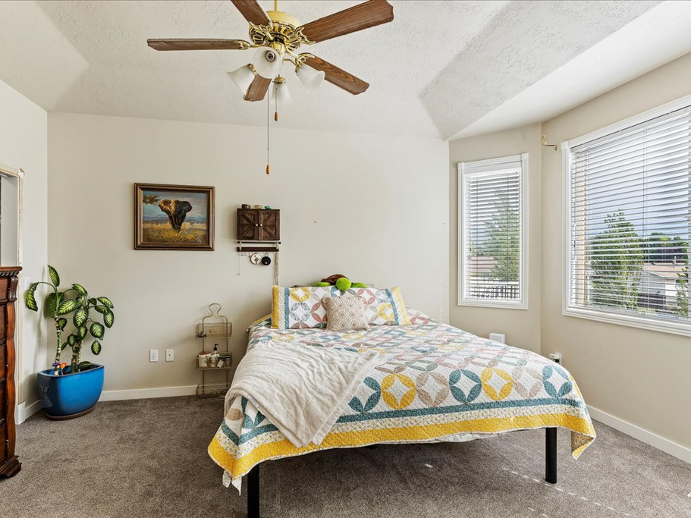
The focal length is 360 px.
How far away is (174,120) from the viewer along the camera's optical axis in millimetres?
3436

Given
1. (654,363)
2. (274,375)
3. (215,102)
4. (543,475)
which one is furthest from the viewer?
(215,102)

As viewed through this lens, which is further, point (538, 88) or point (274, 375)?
point (538, 88)

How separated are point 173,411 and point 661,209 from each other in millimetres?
4108

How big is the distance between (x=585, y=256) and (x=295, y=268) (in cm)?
268

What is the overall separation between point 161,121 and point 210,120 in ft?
1.52

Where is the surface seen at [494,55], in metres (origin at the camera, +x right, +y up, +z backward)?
(1.08, 1.48, -2.64)

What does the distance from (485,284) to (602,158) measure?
5.01ft

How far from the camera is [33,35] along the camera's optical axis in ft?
7.59

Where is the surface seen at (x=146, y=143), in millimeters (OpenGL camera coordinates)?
(-1942, 1117, -3380)

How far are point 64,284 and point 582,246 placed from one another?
4739 mm

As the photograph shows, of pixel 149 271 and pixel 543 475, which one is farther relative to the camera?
pixel 149 271

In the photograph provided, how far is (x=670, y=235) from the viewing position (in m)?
2.56

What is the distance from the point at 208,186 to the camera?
11.4ft

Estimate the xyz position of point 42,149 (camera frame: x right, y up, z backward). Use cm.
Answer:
(-274, 99, -311)

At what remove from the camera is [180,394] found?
3411mm

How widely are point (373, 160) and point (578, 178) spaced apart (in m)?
1.93

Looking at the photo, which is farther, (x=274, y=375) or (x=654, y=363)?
(x=654, y=363)

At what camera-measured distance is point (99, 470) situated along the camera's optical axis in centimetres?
212

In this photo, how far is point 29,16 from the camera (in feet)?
7.15

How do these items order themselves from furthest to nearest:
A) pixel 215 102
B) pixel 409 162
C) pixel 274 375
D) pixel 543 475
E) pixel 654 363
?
pixel 409 162 → pixel 215 102 → pixel 654 363 → pixel 543 475 → pixel 274 375

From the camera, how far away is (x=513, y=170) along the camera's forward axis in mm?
3735

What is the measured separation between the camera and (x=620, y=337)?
283cm
